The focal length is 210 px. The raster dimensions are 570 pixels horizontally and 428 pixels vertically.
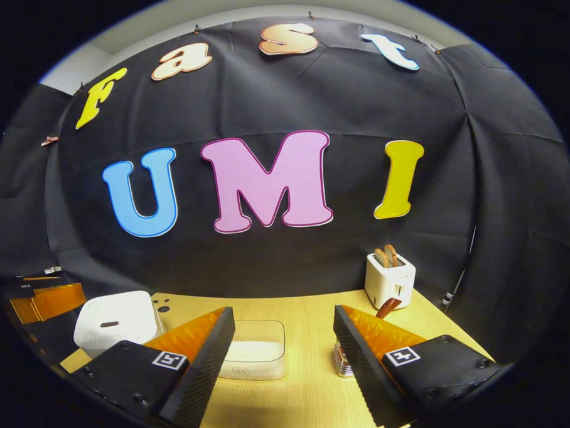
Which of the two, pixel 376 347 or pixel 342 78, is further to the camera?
pixel 342 78

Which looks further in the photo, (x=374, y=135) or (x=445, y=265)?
(x=445, y=265)

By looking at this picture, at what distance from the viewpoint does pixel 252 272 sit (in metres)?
0.66

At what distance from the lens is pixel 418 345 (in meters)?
0.06

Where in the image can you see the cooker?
(115,321)

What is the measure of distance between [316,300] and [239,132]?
68.0 centimetres

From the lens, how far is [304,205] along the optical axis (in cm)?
57.4

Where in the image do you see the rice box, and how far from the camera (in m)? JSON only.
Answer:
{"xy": [256, 356], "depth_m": 0.384}

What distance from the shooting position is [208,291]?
0.70 metres

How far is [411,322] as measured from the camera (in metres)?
0.44

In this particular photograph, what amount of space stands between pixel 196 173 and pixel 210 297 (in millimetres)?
557

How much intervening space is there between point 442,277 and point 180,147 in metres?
1.10

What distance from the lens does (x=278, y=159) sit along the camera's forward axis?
528 mm

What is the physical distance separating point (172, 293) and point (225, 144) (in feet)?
2.33

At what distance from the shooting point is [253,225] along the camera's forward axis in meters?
0.59

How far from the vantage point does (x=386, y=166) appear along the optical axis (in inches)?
22.23

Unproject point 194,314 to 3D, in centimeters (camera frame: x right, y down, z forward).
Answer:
(-32.6, 41.3, 59.9)

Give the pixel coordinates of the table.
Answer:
(306, 393)

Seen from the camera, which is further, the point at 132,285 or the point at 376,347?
the point at 132,285

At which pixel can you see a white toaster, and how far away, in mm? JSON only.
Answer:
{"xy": [389, 279], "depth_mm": 510}

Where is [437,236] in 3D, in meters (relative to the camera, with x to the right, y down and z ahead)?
(0.594, 0.089, 0.619)

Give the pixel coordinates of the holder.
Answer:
(343, 362)
